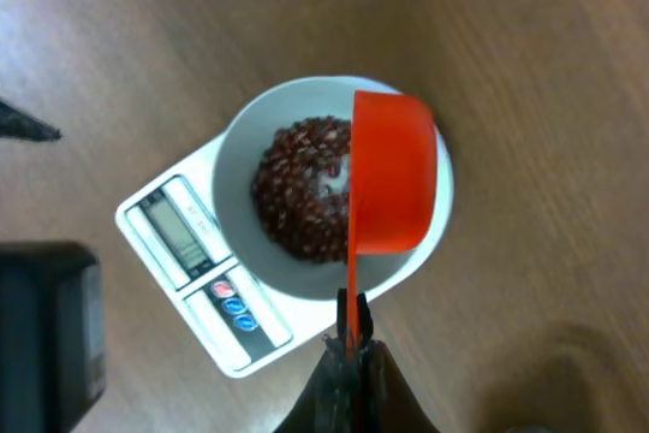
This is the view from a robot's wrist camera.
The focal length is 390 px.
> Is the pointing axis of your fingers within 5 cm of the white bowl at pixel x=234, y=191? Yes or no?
No.
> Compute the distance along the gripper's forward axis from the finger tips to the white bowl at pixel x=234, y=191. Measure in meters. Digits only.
0.141
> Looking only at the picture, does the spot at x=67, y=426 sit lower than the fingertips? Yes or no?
Yes.
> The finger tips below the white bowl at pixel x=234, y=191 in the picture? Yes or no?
Yes.
